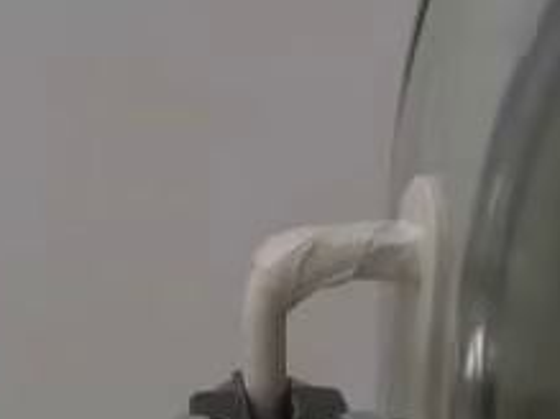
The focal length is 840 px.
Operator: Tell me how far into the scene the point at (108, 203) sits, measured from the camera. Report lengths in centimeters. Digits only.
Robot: 49.4
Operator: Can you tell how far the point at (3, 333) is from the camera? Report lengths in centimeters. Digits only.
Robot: 48.0
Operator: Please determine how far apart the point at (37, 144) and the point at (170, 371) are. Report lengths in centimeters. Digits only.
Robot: 15.6
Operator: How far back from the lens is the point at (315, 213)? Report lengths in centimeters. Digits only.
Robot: 51.3
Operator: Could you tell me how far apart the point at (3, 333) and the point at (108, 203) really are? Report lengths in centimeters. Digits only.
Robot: 9.7
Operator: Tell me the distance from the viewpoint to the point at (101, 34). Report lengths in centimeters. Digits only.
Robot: 49.7
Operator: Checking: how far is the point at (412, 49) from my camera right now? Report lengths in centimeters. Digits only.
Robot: 52.1
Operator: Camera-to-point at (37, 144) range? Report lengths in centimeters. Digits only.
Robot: 48.8
